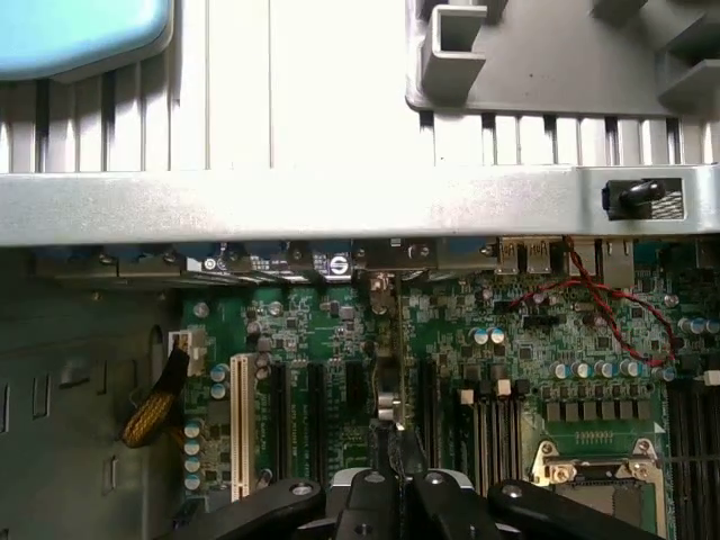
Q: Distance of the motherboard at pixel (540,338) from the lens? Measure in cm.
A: 25.3 cm
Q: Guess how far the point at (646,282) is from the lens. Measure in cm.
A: 25.4 cm
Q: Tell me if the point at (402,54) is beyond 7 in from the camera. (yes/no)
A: Yes
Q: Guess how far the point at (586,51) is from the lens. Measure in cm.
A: 27.9 cm
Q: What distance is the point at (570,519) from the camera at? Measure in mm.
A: 87 mm
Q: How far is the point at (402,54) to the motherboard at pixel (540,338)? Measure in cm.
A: 19.4 cm
